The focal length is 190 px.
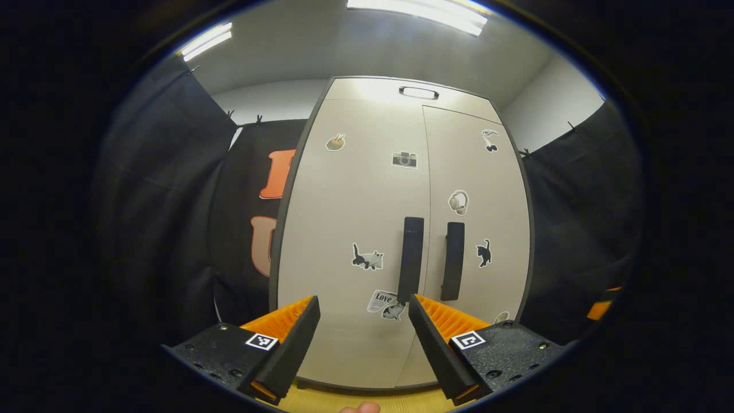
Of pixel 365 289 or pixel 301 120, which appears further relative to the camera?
pixel 301 120

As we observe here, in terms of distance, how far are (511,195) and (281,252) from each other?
0.483 m

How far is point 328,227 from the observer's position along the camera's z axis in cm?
29.4

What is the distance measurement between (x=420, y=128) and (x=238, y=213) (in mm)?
830

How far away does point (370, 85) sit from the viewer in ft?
1.380

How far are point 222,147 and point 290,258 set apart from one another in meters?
0.841

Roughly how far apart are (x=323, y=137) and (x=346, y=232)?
22.9cm

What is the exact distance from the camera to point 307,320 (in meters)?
0.105

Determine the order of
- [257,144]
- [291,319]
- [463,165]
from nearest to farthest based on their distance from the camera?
[291,319], [463,165], [257,144]

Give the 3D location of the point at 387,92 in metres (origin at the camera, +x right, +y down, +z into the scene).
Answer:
(0.061, -0.367, 0.407)

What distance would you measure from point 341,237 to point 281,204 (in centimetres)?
13.1

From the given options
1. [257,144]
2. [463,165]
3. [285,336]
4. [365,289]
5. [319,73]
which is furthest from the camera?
[319,73]

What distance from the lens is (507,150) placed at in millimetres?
337

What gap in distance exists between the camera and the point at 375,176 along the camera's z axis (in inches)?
12.58

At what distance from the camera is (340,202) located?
0.306 meters

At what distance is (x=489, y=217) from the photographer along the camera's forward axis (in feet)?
0.966

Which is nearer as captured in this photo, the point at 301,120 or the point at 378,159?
the point at 378,159

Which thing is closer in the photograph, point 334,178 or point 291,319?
point 291,319

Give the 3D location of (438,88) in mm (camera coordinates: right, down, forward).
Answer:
(226, -427, 419)

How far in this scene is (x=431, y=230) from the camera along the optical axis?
290 mm

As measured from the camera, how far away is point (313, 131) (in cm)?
35.7

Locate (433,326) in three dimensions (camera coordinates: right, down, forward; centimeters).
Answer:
(4.3, 8.4, 8.8)

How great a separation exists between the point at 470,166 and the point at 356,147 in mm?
238
